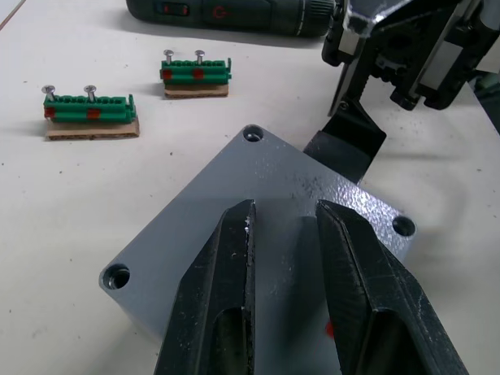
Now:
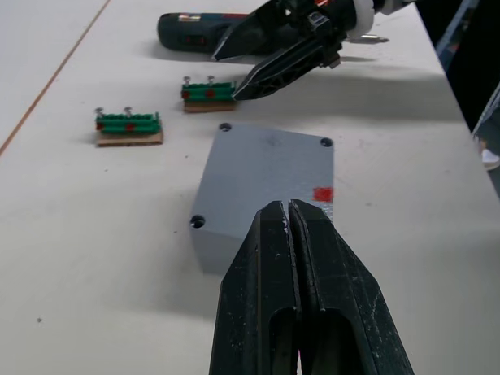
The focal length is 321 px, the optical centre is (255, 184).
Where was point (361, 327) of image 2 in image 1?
on the gripper
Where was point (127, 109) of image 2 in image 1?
[89, 89]
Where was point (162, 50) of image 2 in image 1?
[132, 22]
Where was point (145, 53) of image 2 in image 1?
[109, 23]
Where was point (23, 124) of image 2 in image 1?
out of view
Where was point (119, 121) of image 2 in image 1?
[77, 106]
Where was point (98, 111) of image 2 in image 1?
[48, 90]
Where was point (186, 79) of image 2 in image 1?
[168, 53]
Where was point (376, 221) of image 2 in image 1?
hidden
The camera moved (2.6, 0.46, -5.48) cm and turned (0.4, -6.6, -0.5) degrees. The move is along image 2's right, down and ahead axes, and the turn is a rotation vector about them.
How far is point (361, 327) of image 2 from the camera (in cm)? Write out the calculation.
Match in image 1: it moves with the camera, so can't triangulate
Depth ≈ 5.6 cm
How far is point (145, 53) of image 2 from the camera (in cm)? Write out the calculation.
Match in image 1: (109, 23)
Lens distortion: small
With the camera's turn undone = (109, 23) rotated by (-0.4, 6.6, 0.5) degrees = (153, 32)
Disparity in y = 32 - 53 = -21 px
Pixels from centre = 32 - 184 = -152 px
Depth = (focal length × move down - pixels from centre × move ahead) / disparity = (321 × 0.46 - (-152) × (-5.48)) / (-21) = (147.66 - 832.96) / (-21) = -685.3 / (-21) = 32.6 cm
